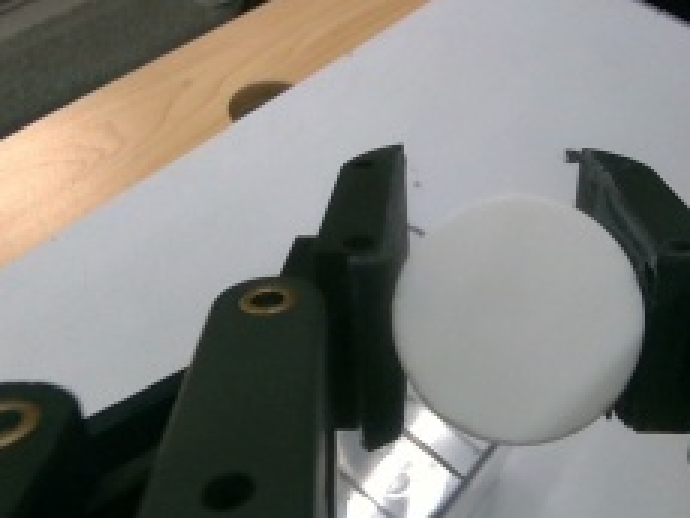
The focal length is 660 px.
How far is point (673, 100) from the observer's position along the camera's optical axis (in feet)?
1.259

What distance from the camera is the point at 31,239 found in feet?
1.141

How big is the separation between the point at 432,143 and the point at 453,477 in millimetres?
187

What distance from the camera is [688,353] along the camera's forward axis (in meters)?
0.082

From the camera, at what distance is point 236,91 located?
41.7 centimetres

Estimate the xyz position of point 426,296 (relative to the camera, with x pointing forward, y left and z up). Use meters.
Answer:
(0.085, -0.011, -0.005)

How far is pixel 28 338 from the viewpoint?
0.288 metres

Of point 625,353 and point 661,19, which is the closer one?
point 625,353

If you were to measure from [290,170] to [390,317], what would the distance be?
0.266 m

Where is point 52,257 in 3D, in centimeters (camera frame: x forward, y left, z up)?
(31.3, 12.8, 0.1)

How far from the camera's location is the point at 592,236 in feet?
0.272

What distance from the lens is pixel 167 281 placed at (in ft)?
0.997

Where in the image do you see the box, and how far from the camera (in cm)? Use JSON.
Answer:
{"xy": [411, 483], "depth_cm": 24.1}

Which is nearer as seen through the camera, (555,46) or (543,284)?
(543,284)

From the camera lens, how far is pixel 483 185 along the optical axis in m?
0.339

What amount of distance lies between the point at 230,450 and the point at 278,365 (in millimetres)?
12

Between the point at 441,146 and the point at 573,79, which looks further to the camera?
the point at 573,79
